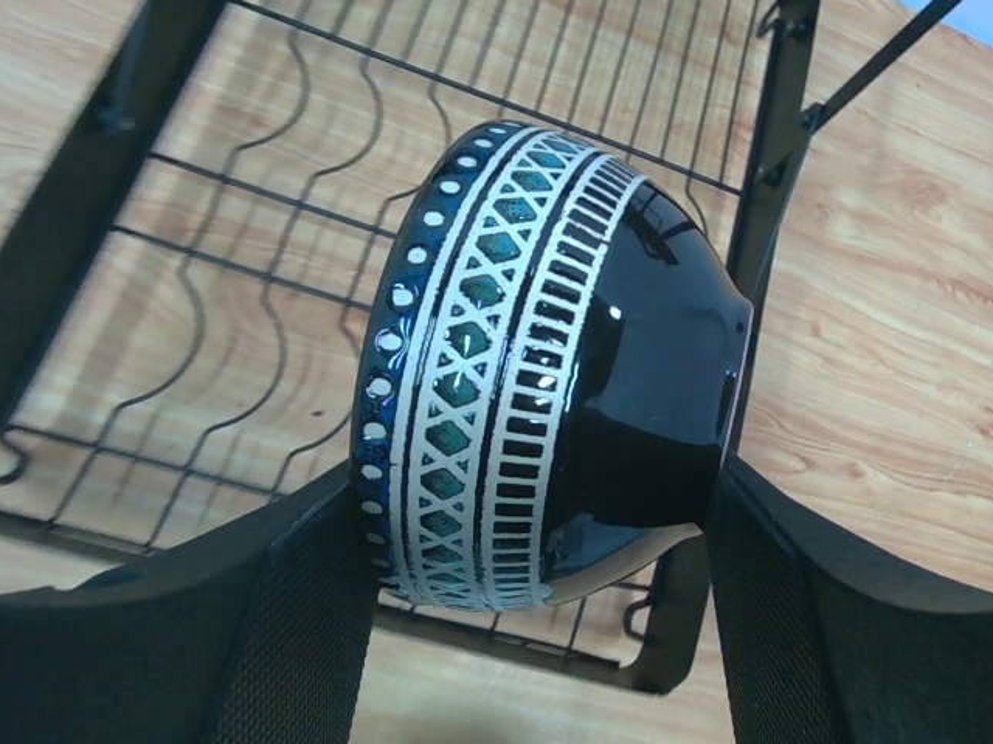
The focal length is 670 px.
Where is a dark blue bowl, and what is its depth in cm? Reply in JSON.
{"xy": [560, 321], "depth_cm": 10.7}
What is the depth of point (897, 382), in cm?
39.4
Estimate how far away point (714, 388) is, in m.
0.124
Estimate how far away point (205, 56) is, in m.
0.333
